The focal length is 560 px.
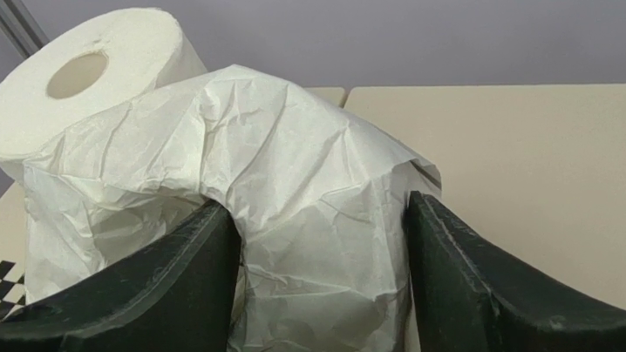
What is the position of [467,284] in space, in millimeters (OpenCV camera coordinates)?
(23, 16, 84)

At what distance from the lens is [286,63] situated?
604mm

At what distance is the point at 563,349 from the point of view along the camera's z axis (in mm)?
49

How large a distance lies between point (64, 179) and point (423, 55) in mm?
438

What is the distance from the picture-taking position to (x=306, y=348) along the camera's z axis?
0.127 m

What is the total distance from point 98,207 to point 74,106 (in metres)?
0.132

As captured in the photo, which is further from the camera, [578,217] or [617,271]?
[578,217]

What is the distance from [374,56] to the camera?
551 mm

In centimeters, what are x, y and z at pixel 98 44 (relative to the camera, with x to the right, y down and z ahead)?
(-10.8, -6.6, 28.1)

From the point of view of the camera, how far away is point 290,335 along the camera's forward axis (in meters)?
0.126

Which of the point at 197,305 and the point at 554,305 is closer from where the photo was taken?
the point at 554,305

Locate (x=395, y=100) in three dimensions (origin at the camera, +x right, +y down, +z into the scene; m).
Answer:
(0.050, -0.046, 0.341)

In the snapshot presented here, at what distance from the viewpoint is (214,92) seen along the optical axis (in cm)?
14.0

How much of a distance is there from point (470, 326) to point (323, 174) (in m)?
0.055

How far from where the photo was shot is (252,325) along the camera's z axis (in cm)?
12.6

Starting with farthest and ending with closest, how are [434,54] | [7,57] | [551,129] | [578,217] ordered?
[7,57], [434,54], [551,129], [578,217]

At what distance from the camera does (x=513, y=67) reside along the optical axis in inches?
19.63

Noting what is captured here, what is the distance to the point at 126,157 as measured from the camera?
137mm

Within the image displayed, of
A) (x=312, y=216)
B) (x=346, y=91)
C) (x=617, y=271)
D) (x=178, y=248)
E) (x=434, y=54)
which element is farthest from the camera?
(x=434, y=54)

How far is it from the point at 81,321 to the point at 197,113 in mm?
77

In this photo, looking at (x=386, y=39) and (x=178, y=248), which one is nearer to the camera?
(x=178, y=248)

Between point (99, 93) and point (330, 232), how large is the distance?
167 millimetres
